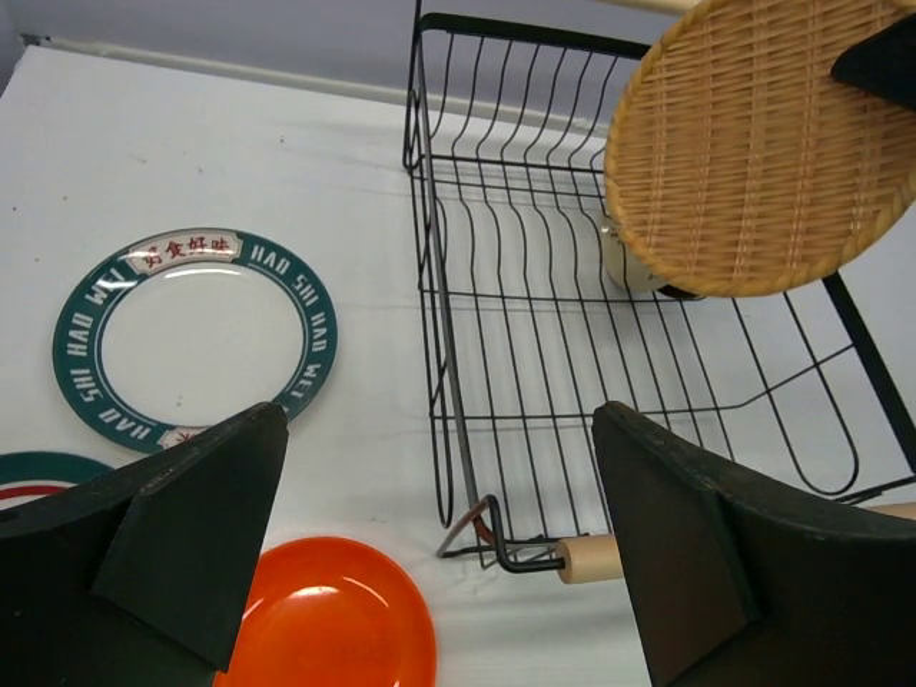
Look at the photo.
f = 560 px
### To keep the part of the woven plate @ (754, 172) in the shot while discarding one half, right or left, which half goes?
left

### If this photo were printed as a transparency, would the teal-rimmed white plate @ (198, 325) appear on the right or left when viewed face-up?
left

